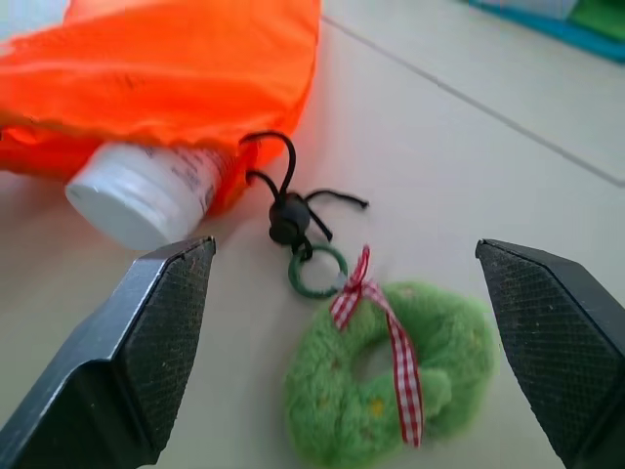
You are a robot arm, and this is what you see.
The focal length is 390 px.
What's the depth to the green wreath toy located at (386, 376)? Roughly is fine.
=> 12 cm.
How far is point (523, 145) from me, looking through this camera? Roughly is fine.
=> 21 cm.
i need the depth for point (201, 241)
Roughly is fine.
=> 10 cm.
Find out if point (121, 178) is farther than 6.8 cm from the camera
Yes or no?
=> Yes.
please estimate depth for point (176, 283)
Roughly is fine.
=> 8 cm.
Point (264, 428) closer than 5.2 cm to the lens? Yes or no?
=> No.
